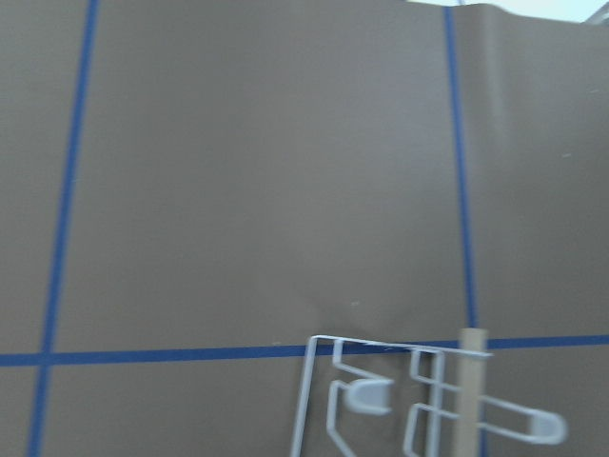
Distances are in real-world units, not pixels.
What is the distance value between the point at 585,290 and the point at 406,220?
222 millimetres

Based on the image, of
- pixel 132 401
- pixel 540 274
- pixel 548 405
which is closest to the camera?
pixel 132 401

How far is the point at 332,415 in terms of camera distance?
16.15 inches

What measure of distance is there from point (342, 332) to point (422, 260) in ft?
0.380

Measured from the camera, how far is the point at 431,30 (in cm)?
52.8

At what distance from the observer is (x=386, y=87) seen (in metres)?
0.501

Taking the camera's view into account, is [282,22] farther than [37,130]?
Yes

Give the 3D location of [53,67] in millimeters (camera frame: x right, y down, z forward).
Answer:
(-248, -162, 435)

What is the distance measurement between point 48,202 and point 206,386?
0.732 ft

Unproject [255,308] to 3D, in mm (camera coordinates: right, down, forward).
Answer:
(-47, 75, 422)

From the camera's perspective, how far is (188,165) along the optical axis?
1.440ft

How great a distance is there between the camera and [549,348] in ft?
1.544

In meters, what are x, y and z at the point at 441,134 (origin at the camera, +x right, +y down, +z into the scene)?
(0.155, -0.108, 0.501)

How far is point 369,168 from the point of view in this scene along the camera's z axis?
47.5 centimetres

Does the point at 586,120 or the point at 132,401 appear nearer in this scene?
the point at 132,401

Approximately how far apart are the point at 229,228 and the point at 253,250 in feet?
0.104

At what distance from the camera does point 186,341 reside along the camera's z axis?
1.325 feet

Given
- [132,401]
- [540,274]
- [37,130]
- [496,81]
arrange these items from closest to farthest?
[132,401]
[37,130]
[540,274]
[496,81]

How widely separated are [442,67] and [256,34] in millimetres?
219

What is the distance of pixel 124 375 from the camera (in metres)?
0.388

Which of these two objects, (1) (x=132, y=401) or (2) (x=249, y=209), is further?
(2) (x=249, y=209)

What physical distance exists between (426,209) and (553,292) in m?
0.168

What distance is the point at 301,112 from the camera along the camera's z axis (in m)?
0.474
